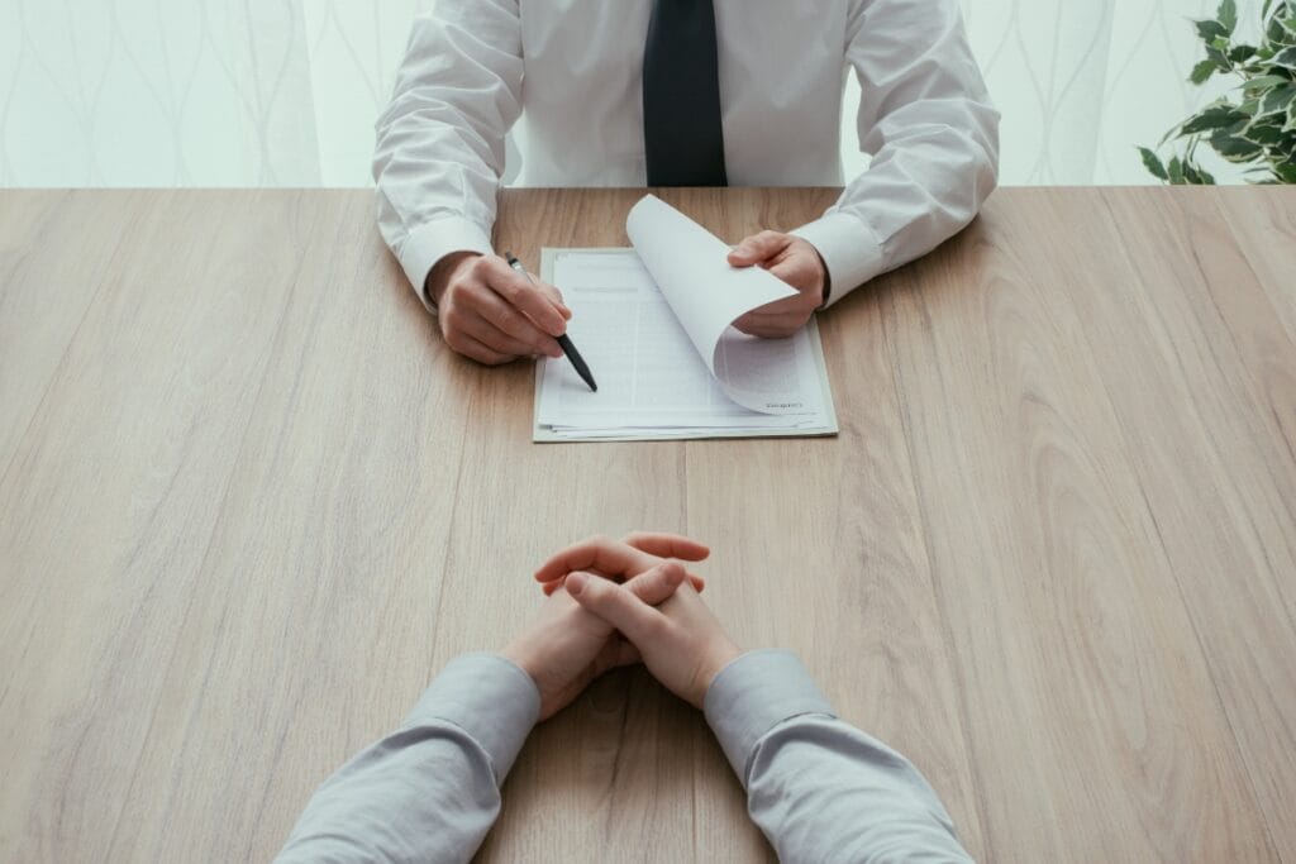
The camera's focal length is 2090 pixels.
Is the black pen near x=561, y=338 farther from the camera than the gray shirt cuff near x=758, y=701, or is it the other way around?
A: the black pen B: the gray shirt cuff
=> A
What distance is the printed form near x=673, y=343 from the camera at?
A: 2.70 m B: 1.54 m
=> B
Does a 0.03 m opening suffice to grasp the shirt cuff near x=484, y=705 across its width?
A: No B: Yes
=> A
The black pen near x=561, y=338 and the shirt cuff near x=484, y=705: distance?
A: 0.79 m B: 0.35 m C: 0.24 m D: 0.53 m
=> B
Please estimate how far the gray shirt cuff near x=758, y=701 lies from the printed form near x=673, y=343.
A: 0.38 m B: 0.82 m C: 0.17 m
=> A
